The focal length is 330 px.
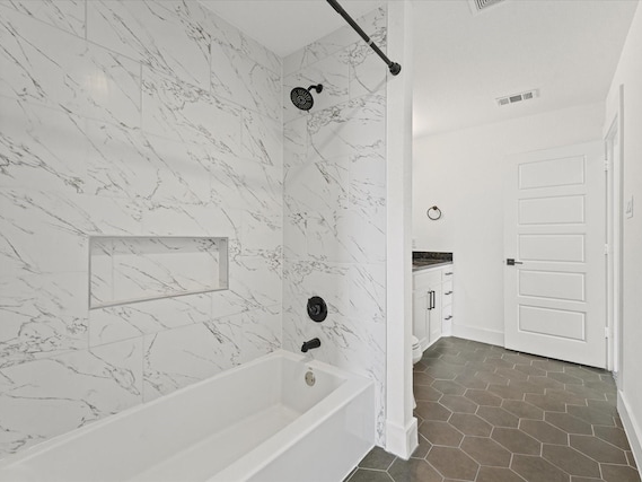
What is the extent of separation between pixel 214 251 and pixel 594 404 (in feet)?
9.27

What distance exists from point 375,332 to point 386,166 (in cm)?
94

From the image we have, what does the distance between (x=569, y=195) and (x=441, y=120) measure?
1.47 m

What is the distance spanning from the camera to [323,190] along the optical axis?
212 cm

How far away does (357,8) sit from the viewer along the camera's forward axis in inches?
73.8

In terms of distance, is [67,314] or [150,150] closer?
[67,314]

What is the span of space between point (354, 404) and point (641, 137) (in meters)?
2.05

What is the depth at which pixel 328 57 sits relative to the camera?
2.11m

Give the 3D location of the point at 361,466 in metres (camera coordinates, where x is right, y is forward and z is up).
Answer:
(0.21, 1.71, -1.17)

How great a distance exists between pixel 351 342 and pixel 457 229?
263 centimetres

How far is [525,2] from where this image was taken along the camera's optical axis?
187cm

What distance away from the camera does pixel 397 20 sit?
5.86 feet

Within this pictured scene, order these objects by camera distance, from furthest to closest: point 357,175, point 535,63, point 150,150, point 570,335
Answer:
1. point 570,335
2. point 535,63
3. point 357,175
4. point 150,150

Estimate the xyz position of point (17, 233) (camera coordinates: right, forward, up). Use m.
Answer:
(-1.16, 1.27, 0.03)

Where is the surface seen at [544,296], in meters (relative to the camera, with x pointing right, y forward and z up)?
(2.22, 3.29, -0.55)

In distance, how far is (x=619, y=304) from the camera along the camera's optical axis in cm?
221

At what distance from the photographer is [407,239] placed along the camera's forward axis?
1.82 m

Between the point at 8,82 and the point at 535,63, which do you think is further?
the point at 535,63

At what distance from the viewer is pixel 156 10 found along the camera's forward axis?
1669mm

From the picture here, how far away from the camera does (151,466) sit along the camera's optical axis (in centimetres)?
156

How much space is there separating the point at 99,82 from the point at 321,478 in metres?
2.03

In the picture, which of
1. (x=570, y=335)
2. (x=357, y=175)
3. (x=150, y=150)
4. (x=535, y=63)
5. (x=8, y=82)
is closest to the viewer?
(x=8, y=82)

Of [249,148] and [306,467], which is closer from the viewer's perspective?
[306,467]
